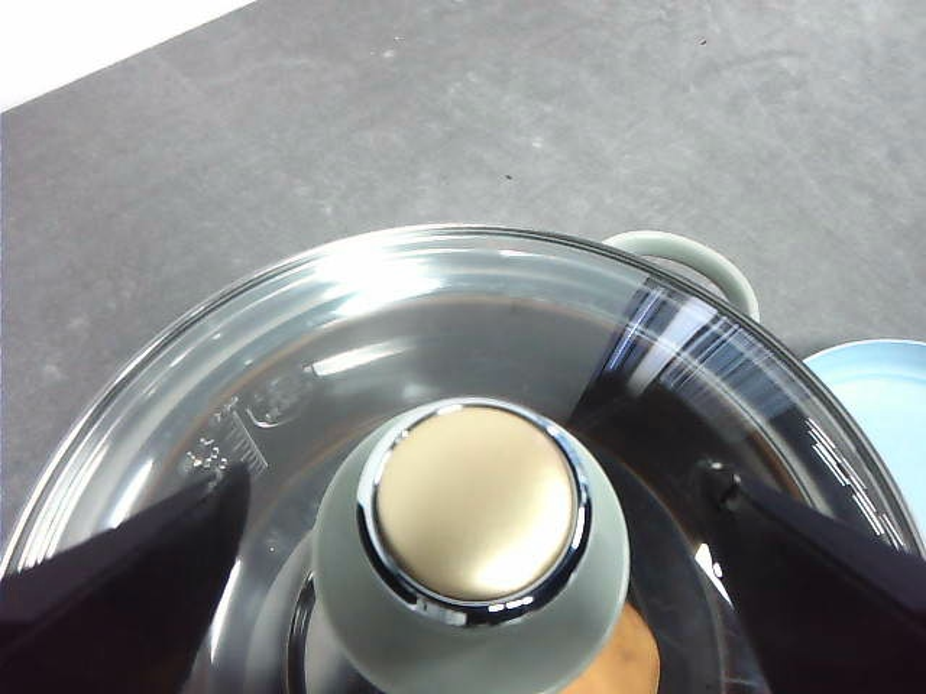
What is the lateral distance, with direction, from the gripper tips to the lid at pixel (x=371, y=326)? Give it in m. left 0.036
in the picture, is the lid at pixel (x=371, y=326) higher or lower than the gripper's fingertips Higher.
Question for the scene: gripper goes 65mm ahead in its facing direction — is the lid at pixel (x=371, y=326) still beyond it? Yes.
